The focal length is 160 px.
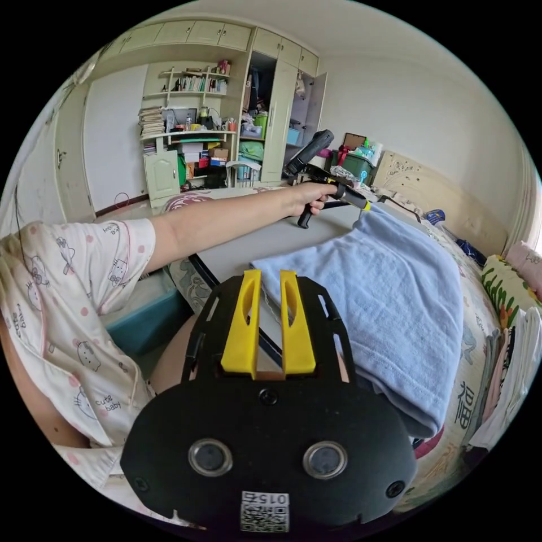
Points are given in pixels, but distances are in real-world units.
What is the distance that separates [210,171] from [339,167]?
2.029 m

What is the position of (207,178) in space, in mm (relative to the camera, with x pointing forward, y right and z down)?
(2248, -1070, -1658)

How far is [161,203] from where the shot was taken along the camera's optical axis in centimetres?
185.0

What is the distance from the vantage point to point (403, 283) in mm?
224

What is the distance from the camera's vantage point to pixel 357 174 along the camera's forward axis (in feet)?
5.927

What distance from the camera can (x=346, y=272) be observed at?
0.751 feet

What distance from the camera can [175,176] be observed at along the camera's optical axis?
68.95 inches

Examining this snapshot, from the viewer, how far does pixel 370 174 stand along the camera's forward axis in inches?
74.08

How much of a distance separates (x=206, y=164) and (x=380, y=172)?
108.65 inches

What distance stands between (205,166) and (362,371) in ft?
9.888

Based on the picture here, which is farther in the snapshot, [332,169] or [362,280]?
[332,169]

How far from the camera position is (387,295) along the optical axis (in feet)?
0.683

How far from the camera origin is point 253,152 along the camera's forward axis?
2.240 metres

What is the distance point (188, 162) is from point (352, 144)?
264.7 cm

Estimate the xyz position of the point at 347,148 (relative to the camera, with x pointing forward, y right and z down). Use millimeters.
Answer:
(1821, 1158, -1975)

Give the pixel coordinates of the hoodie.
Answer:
(384, 299)

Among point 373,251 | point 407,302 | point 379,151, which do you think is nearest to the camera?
point 407,302

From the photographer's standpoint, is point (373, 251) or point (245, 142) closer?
point (373, 251)
